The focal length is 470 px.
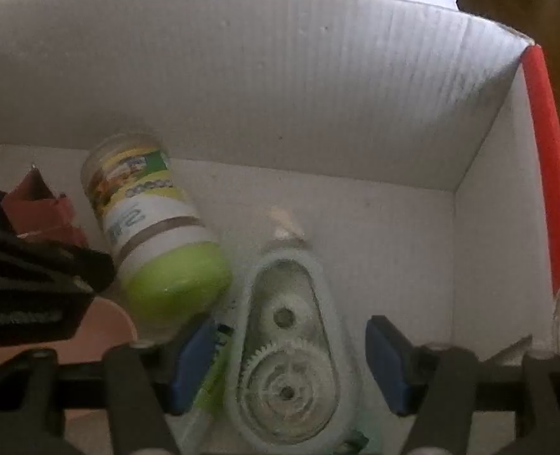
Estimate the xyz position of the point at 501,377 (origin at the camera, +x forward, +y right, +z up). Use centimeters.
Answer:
(8.2, 4.3, -3.0)

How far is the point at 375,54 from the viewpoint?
0.168m

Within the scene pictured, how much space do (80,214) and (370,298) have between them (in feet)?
0.495

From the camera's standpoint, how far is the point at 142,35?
0.175 metres

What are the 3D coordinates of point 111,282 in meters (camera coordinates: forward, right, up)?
(0.190, -0.071, -0.023)

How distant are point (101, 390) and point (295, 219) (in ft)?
0.504

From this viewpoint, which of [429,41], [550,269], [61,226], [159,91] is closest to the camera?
[550,269]

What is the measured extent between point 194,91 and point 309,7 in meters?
0.069

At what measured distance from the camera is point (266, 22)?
0.164 meters

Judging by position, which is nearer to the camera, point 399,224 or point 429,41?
point 429,41

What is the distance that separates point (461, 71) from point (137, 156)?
0.138 m

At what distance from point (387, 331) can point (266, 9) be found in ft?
0.389

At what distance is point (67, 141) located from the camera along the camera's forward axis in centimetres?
24.3

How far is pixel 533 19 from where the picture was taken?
4.661 ft

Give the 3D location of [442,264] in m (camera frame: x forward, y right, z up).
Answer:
(0.216, 0.078, -0.018)

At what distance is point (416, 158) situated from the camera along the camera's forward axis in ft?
0.704

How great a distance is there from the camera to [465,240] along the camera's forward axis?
7.92 inches

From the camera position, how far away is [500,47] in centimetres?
14.9

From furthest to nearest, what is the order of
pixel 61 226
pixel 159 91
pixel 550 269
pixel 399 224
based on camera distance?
pixel 399 224, pixel 159 91, pixel 61 226, pixel 550 269

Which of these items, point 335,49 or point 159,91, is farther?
point 159,91

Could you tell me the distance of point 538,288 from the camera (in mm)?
120

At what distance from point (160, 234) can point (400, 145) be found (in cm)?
11.4

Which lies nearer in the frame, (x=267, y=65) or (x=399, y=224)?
(x=267, y=65)
